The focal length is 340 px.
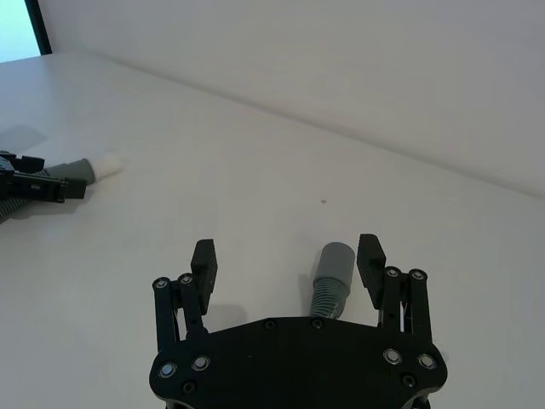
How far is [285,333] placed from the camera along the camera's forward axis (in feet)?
0.370

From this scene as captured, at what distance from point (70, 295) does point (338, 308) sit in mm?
196

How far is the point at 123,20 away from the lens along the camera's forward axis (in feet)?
1.863

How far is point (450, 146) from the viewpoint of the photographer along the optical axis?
408 mm

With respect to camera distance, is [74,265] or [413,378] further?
[74,265]

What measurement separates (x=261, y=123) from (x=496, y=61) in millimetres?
275

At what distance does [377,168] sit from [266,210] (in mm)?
158

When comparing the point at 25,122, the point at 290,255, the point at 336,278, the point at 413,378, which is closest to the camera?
the point at 413,378

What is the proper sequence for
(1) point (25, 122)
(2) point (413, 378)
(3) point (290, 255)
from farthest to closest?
(1) point (25, 122) > (3) point (290, 255) > (2) point (413, 378)

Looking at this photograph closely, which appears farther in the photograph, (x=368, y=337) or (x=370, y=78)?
(x=370, y=78)

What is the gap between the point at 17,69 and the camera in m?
0.515

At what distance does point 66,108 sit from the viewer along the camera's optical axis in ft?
1.453

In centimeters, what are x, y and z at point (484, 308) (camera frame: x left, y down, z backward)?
(-17.4, 8.6, -27.4)

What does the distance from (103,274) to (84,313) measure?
34 millimetres

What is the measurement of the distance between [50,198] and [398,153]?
0.394 m

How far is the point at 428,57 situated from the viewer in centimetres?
36.6

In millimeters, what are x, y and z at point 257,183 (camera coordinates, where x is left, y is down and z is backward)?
(18, -22, -360)

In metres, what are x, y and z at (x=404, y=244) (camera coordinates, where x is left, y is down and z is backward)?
(-0.123, 0.039, -0.316)

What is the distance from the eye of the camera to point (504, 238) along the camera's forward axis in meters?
0.337

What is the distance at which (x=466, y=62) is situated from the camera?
35.1 cm

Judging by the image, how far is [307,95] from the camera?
47.0cm

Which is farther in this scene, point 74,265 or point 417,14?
point 417,14

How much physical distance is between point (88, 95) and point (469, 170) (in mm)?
528
